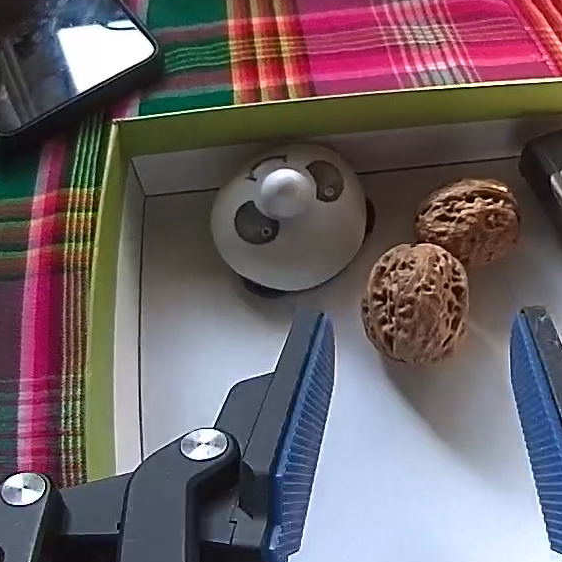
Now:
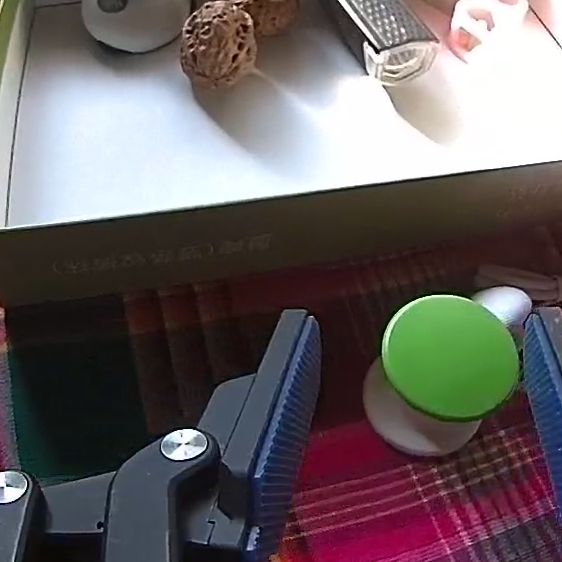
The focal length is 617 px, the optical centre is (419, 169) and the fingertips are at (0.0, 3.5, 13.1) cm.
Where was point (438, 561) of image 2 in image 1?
out of view
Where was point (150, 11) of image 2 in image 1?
[312, 237]
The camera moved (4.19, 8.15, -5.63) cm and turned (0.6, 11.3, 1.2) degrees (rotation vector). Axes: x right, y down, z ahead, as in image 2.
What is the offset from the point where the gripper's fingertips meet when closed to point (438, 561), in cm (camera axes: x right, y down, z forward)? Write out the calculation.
Same point in image 1: out of view, so can't triangulate
Estimated depth ≈ 13.1 cm
Right of the camera ≈ 0.5 cm
Down from the camera ≈ 9.7 cm
Offset = (right, down, depth) − fingertips = (0.5, 9.7, 13.1) − (0.0, 3.5, 13.1) = (0.5, 6.2, 0.0) cm
Between the fingers? no
